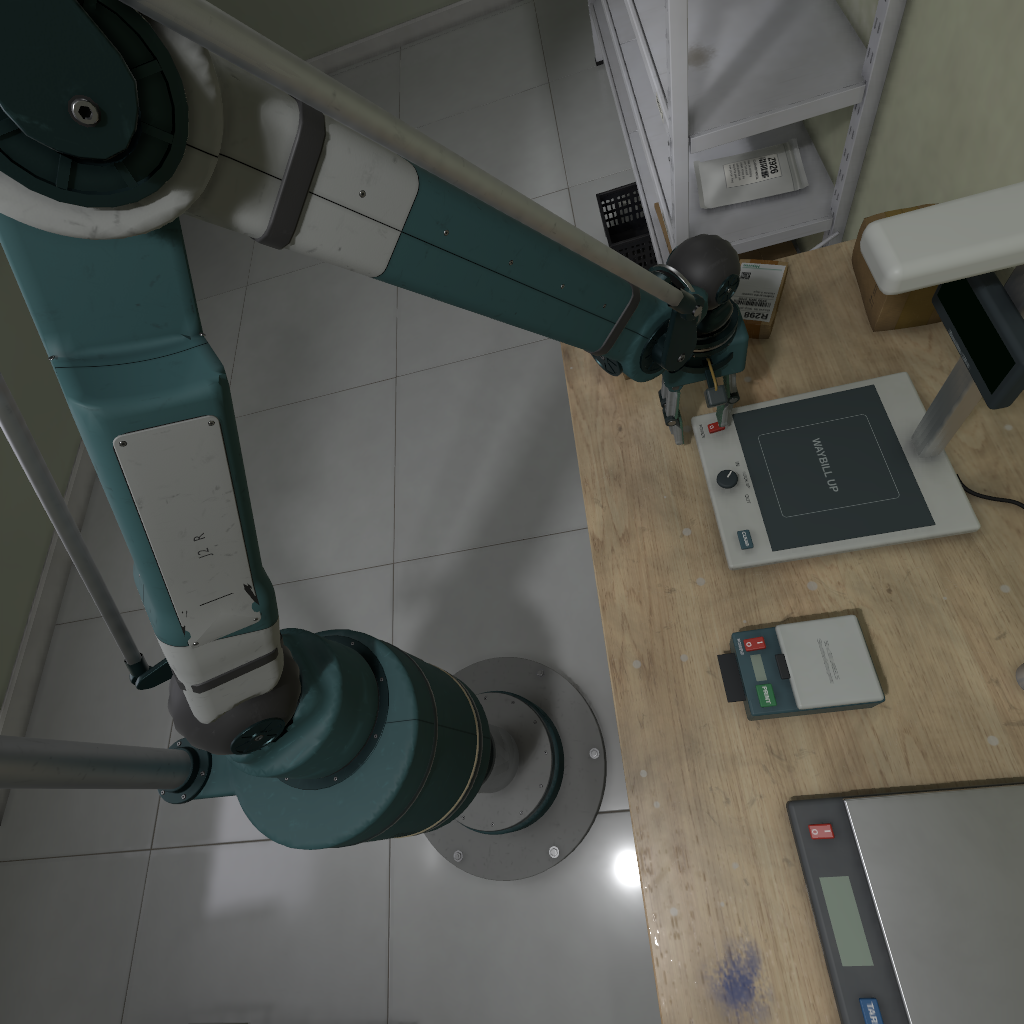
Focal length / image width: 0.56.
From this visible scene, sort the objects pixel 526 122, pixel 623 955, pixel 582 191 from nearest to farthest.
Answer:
pixel 623 955 < pixel 582 191 < pixel 526 122

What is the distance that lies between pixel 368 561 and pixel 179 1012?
4.365 feet

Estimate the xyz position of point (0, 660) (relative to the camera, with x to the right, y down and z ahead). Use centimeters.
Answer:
(-182.4, 52.9, 210.7)

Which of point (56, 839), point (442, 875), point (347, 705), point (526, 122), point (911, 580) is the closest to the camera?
point (347, 705)

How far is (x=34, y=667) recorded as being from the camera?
7.224 ft

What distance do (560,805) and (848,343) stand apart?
124.8cm

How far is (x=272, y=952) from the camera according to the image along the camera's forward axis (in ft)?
5.266

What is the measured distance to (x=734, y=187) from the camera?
1521mm

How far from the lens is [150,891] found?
1766mm

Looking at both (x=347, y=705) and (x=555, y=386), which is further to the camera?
(x=555, y=386)

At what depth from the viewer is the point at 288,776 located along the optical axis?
73.4 cm

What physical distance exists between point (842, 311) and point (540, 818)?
4.400 ft

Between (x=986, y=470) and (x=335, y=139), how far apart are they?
3.195ft

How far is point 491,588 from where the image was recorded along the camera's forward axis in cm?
187.7

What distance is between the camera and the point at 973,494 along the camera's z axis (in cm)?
85.5

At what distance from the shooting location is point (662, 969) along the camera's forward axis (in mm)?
730

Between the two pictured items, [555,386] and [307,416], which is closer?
[555,386]

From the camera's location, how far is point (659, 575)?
935mm

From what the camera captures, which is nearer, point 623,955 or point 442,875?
point 623,955

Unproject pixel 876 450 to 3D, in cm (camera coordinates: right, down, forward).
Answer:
(55.7, -9.4, 90.2)

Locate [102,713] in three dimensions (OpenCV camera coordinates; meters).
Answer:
(-1.439, 0.708, 2.077)

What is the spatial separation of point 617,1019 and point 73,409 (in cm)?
165.9

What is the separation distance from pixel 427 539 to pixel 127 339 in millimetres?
1654
